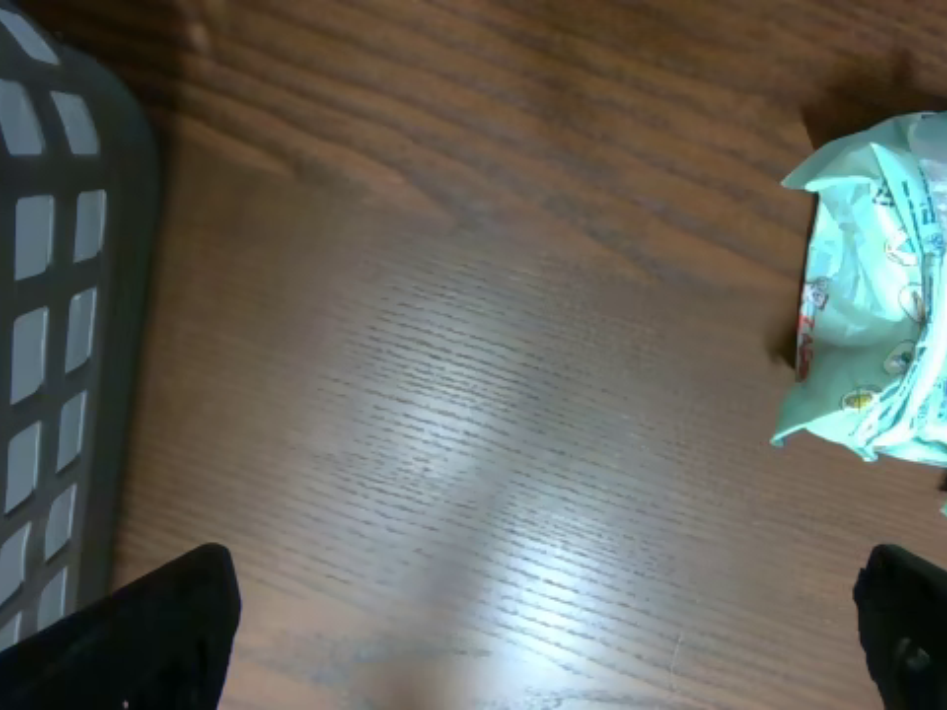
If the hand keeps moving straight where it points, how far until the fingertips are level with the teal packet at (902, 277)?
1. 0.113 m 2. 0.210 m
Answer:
1
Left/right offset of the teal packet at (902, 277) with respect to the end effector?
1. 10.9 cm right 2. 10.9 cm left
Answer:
1
